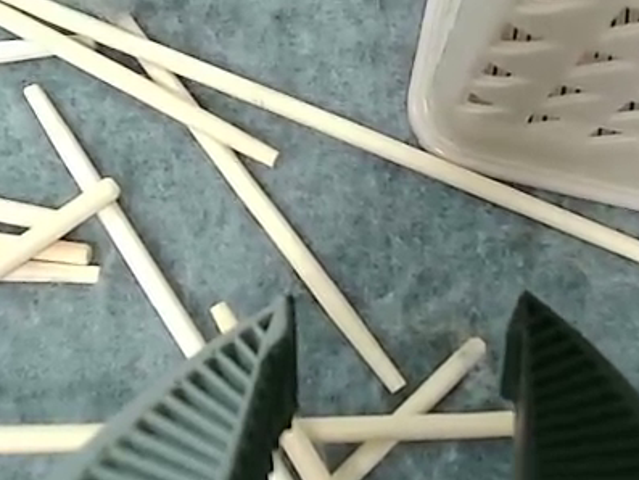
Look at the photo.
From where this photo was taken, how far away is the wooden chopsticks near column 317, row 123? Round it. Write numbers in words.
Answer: Twenty-one centimetres.
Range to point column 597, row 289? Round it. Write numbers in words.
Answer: Twenty centimetres.
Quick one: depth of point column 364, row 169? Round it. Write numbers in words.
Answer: Twenty-one centimetres.
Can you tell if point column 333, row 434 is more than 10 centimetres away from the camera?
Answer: Yep.
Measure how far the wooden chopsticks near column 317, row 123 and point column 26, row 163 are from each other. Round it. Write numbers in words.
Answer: Eight centimetres.
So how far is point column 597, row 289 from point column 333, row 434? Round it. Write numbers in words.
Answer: Eight centimetres.
